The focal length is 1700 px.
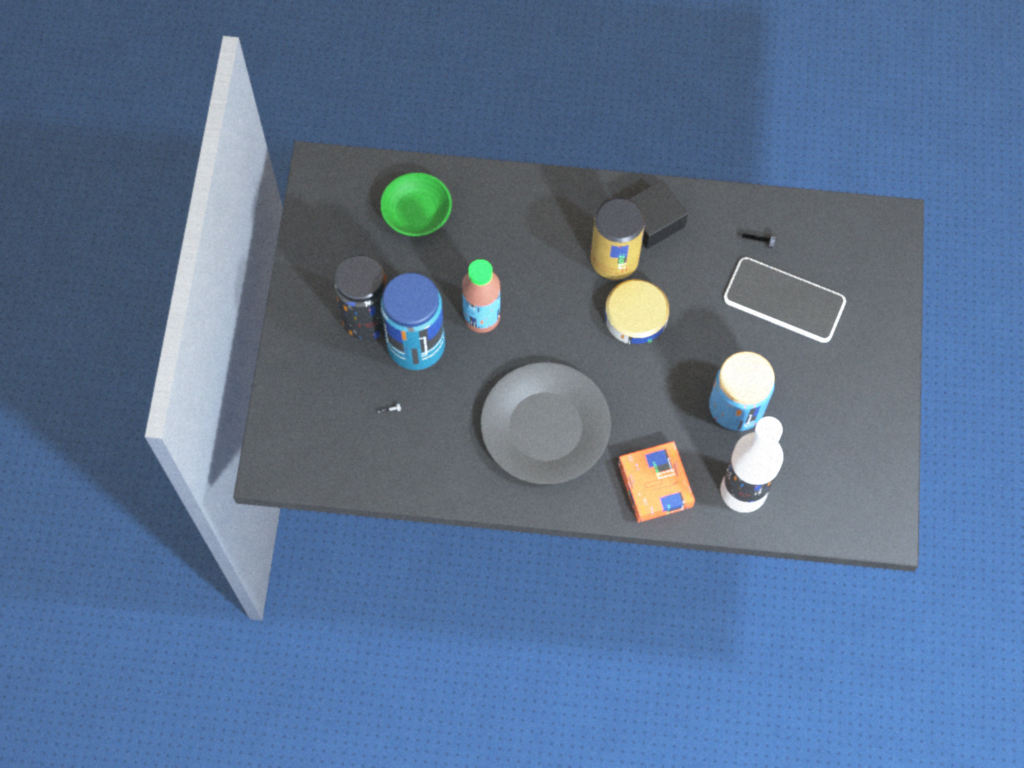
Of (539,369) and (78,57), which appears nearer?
(539,369)

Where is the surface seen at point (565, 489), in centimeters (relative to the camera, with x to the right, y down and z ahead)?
(7.0, 13.8, 221.6)

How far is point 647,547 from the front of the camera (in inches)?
112.57

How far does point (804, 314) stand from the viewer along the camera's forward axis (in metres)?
2.301

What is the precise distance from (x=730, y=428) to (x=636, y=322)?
0.618 feet

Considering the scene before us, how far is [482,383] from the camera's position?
7.448ft

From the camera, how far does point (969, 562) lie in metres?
2.852

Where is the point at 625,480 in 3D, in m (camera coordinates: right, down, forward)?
(0.148, 0.125, 2.207)

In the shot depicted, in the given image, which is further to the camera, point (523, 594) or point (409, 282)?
point (523, 594)

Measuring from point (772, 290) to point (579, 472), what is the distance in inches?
14.84

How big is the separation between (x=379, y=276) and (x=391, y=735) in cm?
90.2

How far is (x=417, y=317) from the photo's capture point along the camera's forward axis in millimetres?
2137

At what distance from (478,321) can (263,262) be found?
42.0cm

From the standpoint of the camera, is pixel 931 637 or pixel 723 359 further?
pixel 931 637

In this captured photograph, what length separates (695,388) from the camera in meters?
2.269

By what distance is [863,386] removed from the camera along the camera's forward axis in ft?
7.451

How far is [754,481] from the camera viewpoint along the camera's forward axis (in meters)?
2.089
